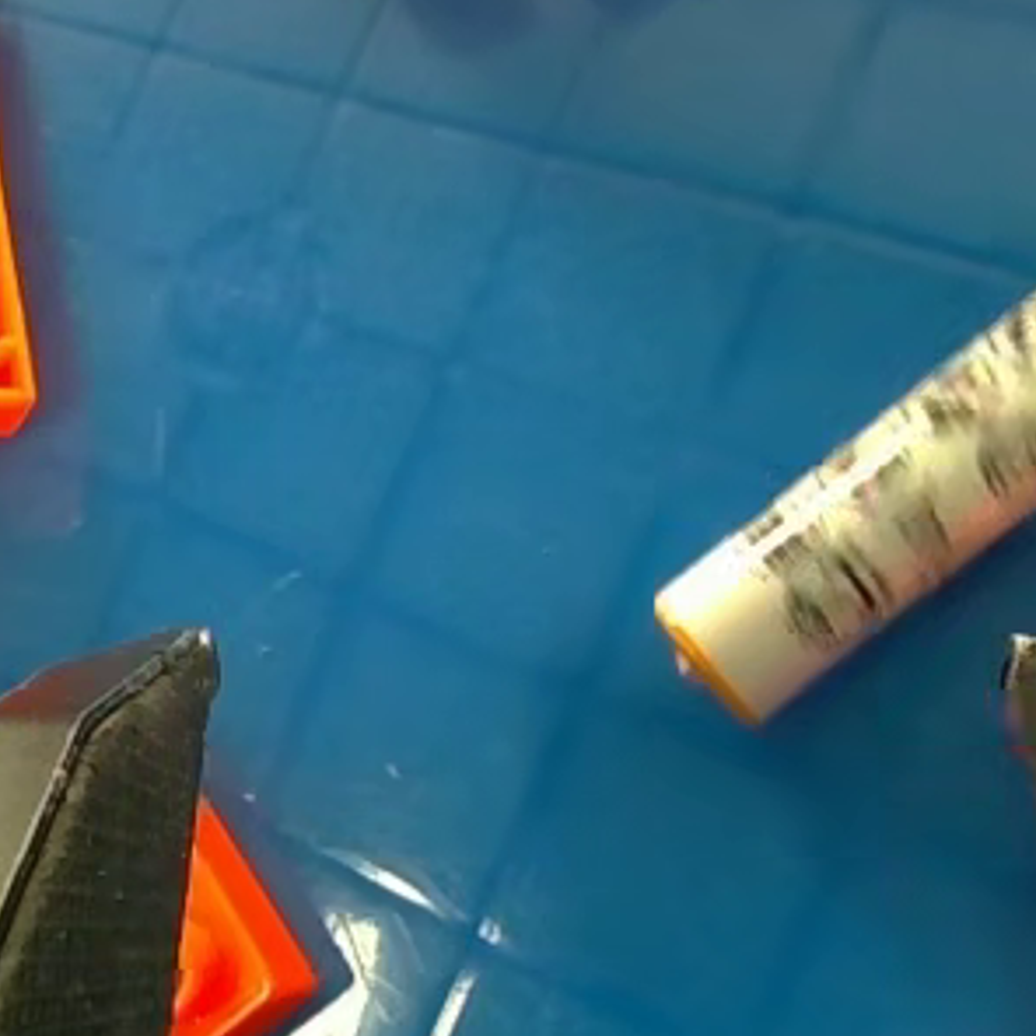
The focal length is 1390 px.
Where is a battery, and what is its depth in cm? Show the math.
Position in the image: (932, 484)
Edge pixels: (880, 414), (983, 546)
Apparent size = sqrt((983 - 880)**2 + (546 - 414)**2) = 167 px
True size ~ 1.5 cm
Distance = focal length * true size / apparent size = 1390 * 1.5 / 167 = 12.5 cm
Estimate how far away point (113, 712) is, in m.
0.082
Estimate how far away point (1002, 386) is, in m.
0.117
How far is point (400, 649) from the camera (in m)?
0.147
